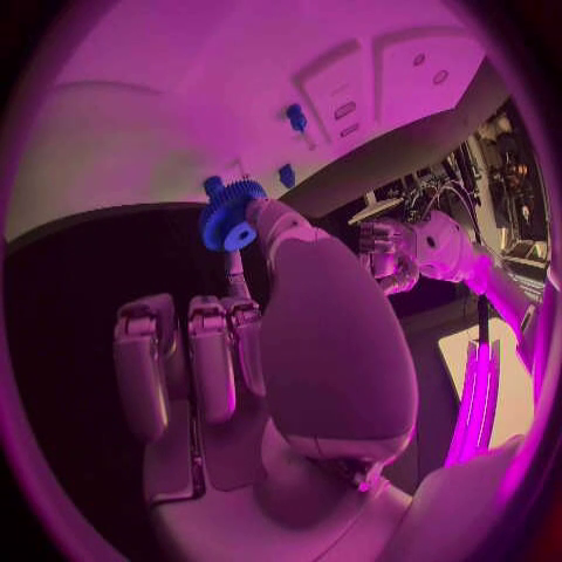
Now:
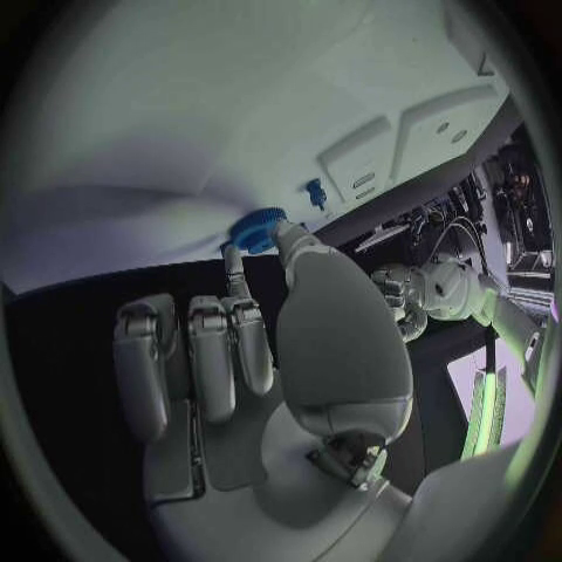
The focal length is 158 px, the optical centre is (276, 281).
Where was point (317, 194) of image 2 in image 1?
[298, 120]
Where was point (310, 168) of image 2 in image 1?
[287, 88]
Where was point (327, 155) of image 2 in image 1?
[303, 73]
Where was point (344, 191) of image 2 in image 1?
[327, 121]
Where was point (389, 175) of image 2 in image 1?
[373, 115]
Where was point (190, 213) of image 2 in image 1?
[172, 133]
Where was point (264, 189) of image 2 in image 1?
[243, 109]
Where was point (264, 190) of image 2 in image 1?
[243, 111]
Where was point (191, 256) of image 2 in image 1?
[175, 196]
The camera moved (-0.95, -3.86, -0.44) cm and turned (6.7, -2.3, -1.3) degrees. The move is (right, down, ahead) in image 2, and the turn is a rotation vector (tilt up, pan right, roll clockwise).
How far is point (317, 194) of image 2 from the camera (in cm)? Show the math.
Match in image 1: (298, 120)
Lens distortion: too large to triangulate
Depth by eye ~ 12.0 cm
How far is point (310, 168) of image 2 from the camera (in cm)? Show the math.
Match in image 1: (287, 88)
Lens distortion: too large to triangulate
Depth by eye ~ 10.2 cm
